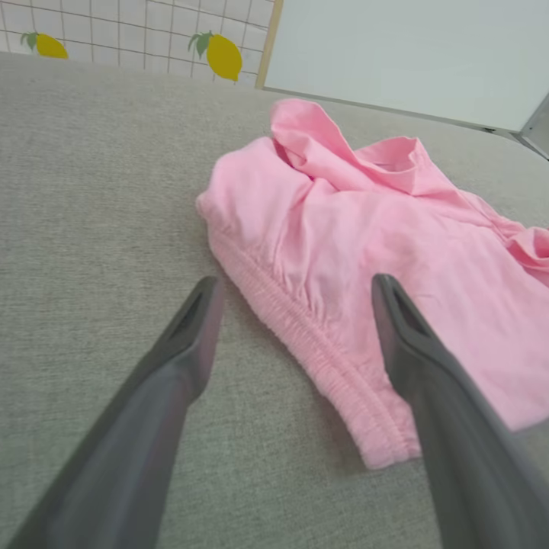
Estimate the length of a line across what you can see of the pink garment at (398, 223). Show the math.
Actual size ≈ 22.3 cm
Opposite edges: (311, 103), (542, 420)
Size in pixels = sqrt((542 - 311)^2 + (420 - 103)^2) = 392 px
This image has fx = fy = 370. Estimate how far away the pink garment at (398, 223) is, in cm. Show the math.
Distance from the camera = focal length * actual size / size in pixels = 370 * 22.3 / 392 = 21.0 cm
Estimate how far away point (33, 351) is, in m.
0.143
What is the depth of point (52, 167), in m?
0.208
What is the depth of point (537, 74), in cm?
124.1
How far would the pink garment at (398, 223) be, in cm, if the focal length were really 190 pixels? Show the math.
Distance from the camera = focal length * actual size / size in pixels = 190 * 22.3 / 392 = 10.8 cm
